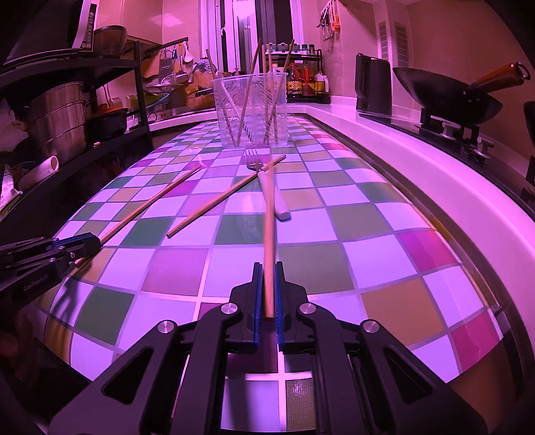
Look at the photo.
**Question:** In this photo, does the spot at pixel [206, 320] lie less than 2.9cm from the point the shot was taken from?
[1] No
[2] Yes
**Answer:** [1] No

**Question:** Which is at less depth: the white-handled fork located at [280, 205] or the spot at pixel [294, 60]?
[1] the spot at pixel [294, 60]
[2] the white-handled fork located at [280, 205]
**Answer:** [2] the white-handled fork located at [280, 205]

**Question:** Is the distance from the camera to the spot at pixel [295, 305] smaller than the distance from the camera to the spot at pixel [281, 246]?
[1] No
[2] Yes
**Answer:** [2] Yes

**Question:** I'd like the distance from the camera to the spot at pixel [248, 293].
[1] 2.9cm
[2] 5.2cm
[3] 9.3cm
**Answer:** [3] 9.3cm

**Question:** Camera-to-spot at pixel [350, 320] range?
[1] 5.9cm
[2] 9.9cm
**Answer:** [2] 9.9cm

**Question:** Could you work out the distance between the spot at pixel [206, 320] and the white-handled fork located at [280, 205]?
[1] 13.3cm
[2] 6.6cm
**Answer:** [1] 13.3cm

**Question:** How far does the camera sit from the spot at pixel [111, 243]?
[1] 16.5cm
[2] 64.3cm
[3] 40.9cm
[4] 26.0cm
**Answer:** [1] 16.5cm

